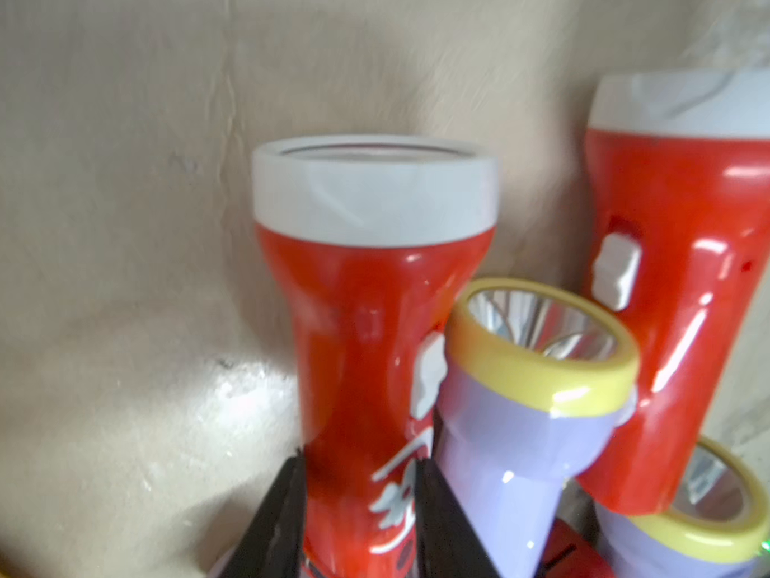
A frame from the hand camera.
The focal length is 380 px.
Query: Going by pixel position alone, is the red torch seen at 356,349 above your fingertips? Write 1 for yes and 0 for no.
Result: 1.
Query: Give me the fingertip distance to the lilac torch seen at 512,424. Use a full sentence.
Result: The lilac torch seen at 512,424 is located 39 millimetres from the end effector's fingertips.
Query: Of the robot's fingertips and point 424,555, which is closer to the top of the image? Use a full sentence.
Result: The robot's fingertips are nearer the top of the image than point 424,555.
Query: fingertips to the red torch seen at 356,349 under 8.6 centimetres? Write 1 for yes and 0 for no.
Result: 1
